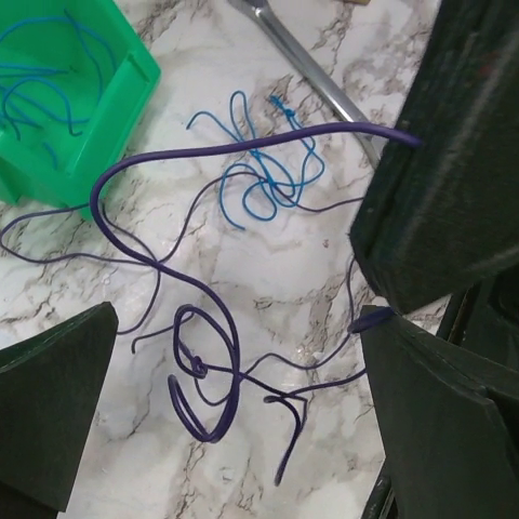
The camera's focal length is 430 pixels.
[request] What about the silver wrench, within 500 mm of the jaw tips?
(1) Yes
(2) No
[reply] (1)
